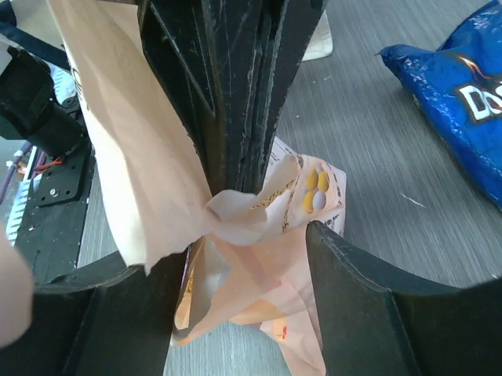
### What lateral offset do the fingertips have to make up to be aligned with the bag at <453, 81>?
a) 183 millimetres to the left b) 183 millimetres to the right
b) 183 millimetres to the right

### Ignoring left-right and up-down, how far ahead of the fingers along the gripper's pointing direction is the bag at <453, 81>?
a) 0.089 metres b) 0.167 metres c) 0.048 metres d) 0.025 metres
b) 0.167 metres

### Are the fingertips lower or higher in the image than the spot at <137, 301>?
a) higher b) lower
a) higher

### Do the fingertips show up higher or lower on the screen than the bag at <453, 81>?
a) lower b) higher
a) lower

